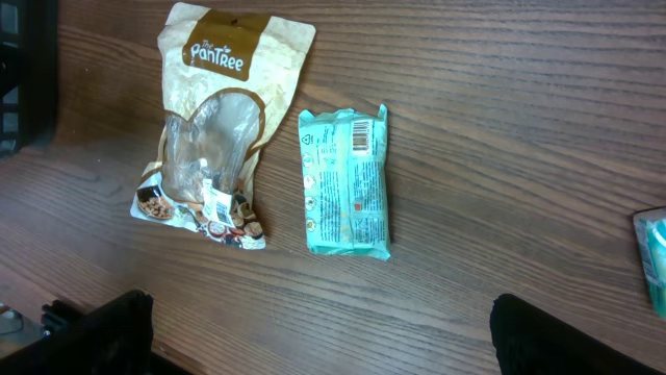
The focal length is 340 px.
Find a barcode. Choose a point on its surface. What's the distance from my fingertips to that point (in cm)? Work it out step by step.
Where the fingertips would meet: at (328, 309), depth ≈ 9.5 cm
Barcode: at (361, 125), depth ≈ 27.3 cm
Forward = object depth − fingertip depth = 27.3 − 9.5 = 17.8 cm
Right of the fingertips ≈ 2.6 cm
Down from the fingertips ≈ -8.4 cm
Distance = √(forward² + right² + down²) = √(17.8² + 2.6² + (-8.4)²) = 19.9 cm
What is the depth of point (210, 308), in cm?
38.7
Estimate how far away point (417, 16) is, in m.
0.267
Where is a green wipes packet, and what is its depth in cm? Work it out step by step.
Position in the image: (343, 135)
Edges: (342, 109), (345, 254)
Size in pixels = √((345 − 342)² + (254 − 109)²) = 145 px
True size ≈ 12.5 cm
Depth = focal length × true size ÷ size in pixels = 340 × 12.5 ÷ 145 = 29.3 cm
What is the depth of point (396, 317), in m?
0.314
